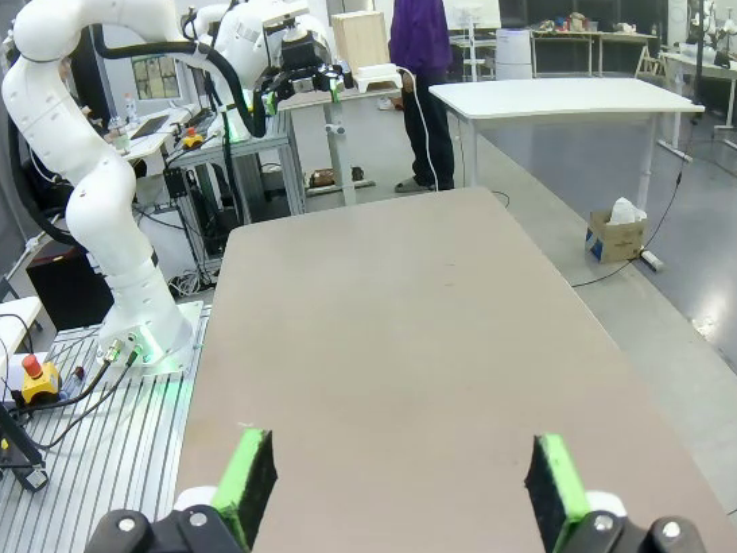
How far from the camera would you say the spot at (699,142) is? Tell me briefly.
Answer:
3.78 metres from the camera.
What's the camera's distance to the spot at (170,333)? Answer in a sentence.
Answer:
I'd estimate 0.93 metres.
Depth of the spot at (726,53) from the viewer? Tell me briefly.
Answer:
3.33 metres.
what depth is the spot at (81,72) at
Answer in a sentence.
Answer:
It's roughly 3.67 metres from the lens.
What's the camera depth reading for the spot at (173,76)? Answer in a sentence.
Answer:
It's 2.74 metres away.
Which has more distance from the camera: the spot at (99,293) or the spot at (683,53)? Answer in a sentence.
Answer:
The more distant is the spot at (683,53).
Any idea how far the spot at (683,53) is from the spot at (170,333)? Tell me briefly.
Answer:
Around 4.26 metres, point to point.
